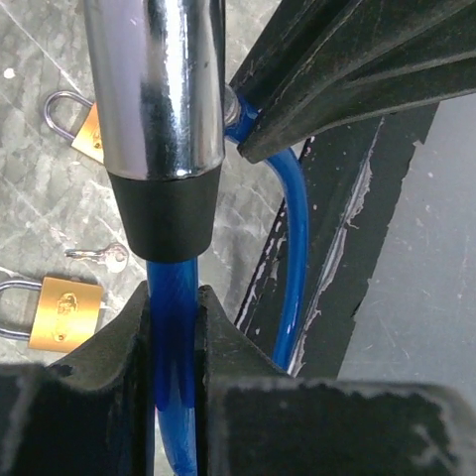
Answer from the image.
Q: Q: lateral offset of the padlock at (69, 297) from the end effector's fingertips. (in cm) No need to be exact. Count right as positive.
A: -8
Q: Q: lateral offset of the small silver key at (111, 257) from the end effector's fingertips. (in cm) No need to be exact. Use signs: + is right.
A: -6
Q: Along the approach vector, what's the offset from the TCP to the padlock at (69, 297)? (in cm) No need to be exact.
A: 7
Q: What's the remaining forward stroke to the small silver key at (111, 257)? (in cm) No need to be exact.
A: 10
